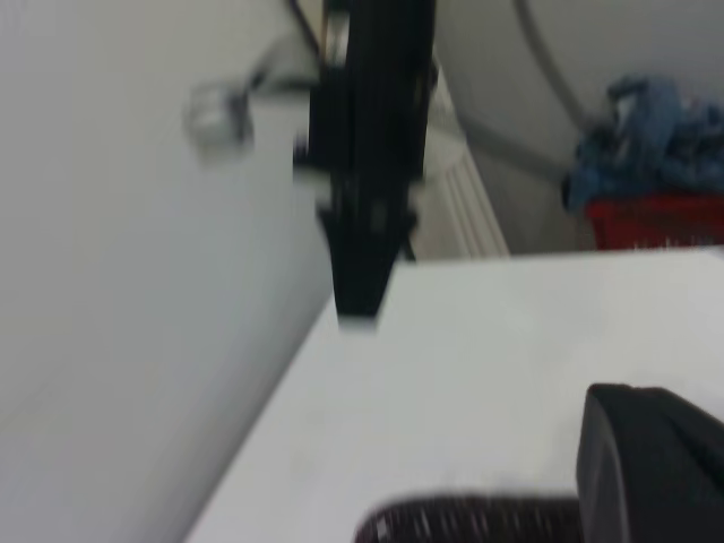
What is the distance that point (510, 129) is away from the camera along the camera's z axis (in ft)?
5.69

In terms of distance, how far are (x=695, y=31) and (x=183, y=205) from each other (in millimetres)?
1089

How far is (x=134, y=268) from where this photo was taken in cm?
80.8

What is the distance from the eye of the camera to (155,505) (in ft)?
2.72

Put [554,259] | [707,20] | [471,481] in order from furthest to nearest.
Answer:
[707,20]
[554,259]
[471,481]

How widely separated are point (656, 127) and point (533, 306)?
70.9 centimetres

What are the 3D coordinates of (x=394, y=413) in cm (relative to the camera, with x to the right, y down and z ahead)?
(3.1, 16.4, 84.5)

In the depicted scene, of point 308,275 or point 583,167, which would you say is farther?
point 583,167

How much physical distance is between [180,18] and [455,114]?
2.817ft

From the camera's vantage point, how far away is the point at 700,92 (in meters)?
1.46

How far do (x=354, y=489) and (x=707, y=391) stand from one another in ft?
1.28

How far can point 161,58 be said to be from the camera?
85.5cm

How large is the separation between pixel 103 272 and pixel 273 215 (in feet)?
1.24

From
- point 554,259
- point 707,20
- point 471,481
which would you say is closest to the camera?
point 471,481

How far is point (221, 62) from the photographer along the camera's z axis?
970 mm

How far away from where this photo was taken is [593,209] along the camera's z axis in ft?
5.23

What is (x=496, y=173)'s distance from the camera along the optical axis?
1856 millimetres

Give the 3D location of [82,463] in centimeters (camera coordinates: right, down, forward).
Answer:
(-29.6, 19.0, 72.3)

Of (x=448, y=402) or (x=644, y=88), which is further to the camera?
(x=644, y=88)

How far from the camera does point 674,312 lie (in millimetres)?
823

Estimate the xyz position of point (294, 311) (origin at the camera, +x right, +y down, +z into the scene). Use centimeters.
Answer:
(-12.3, 5.4, 114.4)

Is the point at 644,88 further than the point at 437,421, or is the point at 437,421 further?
the point at 644,88

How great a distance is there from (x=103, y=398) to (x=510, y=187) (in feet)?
4.46
